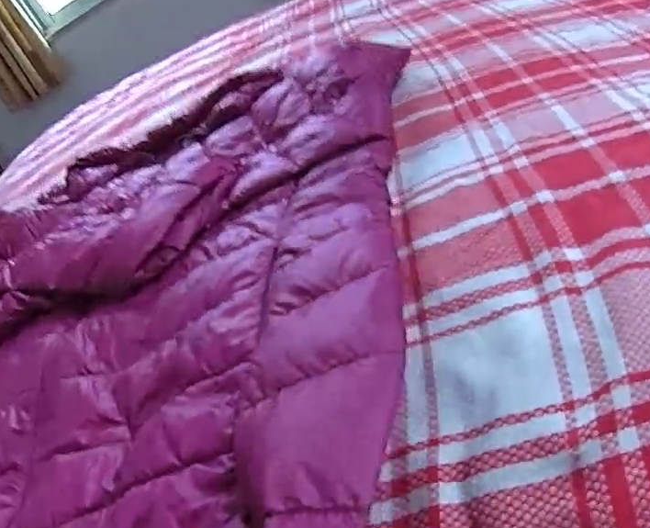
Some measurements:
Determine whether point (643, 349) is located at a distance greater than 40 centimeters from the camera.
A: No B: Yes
A
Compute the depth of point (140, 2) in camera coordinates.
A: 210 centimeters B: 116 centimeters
A
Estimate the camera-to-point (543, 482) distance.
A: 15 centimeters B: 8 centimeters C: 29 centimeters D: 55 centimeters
A
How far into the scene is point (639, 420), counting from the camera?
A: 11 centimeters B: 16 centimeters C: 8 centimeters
B
